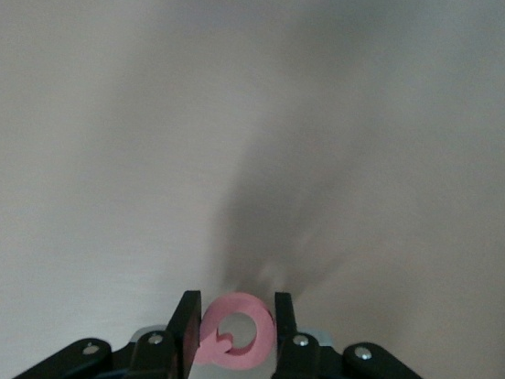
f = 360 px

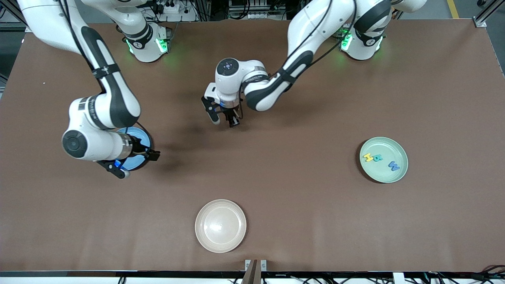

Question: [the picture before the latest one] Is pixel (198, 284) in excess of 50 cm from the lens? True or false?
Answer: False.

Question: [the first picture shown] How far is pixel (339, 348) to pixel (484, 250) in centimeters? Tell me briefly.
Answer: Approximately 9.0 cm.

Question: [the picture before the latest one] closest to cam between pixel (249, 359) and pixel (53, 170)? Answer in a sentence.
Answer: It's pixel (249, 359).

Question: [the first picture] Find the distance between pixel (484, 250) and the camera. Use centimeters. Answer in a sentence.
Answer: The depth is 17.7 cm.

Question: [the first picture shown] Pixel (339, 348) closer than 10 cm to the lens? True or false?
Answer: False.

